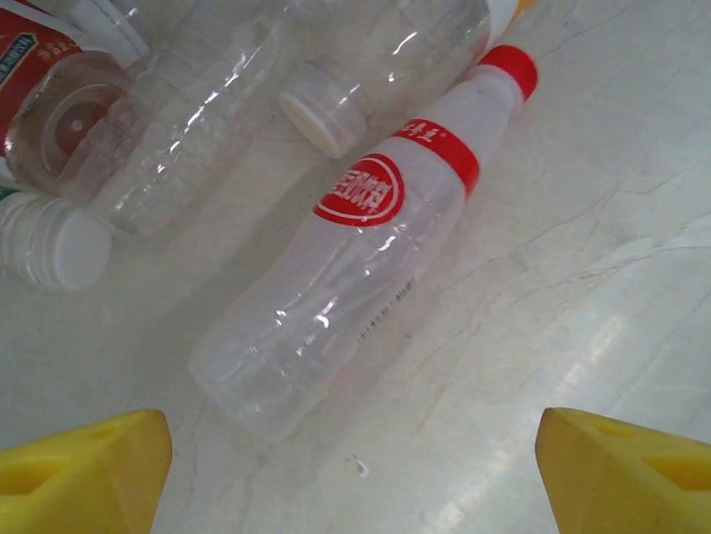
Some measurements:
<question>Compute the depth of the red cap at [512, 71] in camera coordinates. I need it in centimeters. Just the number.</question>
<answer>19.7</answer>
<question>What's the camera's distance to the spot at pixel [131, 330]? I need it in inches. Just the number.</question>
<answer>8.4</answer>
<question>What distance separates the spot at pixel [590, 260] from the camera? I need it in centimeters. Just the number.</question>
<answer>21.8</answer>
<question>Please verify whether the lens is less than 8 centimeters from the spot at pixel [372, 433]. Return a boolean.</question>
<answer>False</answer>
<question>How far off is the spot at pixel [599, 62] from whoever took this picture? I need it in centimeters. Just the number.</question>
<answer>23.0</answer>
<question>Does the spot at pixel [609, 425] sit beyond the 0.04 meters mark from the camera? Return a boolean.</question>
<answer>True</answer>
